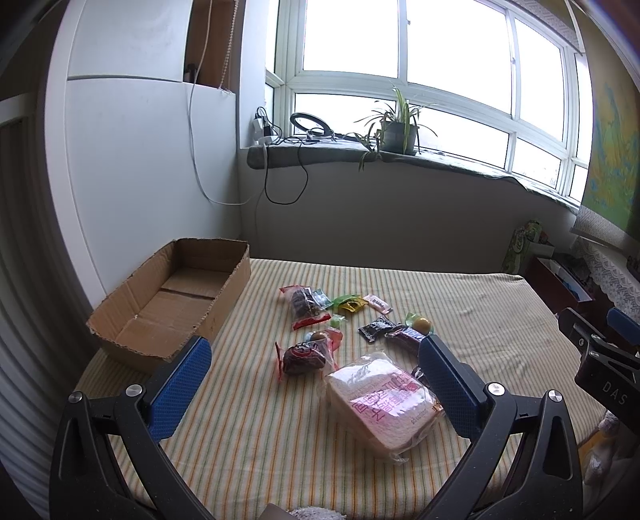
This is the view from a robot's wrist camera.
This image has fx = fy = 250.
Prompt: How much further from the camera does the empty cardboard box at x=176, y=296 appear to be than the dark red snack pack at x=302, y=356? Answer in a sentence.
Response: The gap is 11.0 cm.

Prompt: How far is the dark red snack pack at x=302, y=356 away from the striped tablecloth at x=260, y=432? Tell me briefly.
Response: Around 9.6 cm, point to point.

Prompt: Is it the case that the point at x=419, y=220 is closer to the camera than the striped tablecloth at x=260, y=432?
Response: no

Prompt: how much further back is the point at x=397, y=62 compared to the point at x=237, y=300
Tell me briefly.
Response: By about 68.6 cm.

